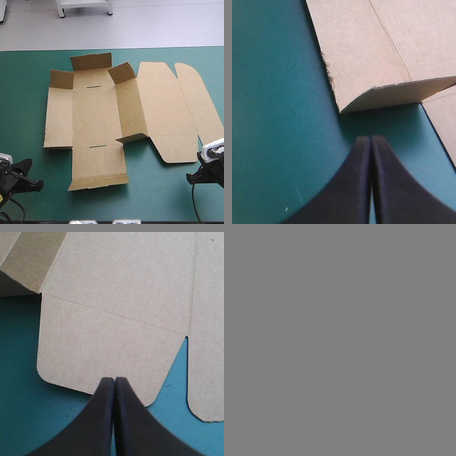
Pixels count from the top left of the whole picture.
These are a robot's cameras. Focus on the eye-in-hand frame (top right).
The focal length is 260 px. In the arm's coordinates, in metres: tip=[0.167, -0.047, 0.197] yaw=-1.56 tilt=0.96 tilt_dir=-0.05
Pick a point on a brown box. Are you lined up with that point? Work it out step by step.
Brown box: at (439, 25)
Spot straight below the gripper: (359, 206)
Gap right in the image ~ 0.105 m
Gap up in the image ~ 0.217 m
Image right, in the arm's axes = (cos(yaw), sin(yaw)) = (cos(-1.56), sin(-1.56)) = (0.011, -1.000)
Image up, in the arm's axes = (-sin(yaw), cos(yaw)) = (1.000, 0.011)
Move = gap right * image right + gap up * image up = 0.105 * (0.011, -1.000) + 0.217 * (1.000, 0.011) = (0.218, -0.103) m
New position = tip + move = (0.167, -0.047) + (0.218, -0.103) = (0.385, -0.150) m
Distance to move = sqrt(0.218**2 + (-0.103)**2) = 0.241 m
Lined up (within 0.02 m)? 0.241 >= 0.02, so no
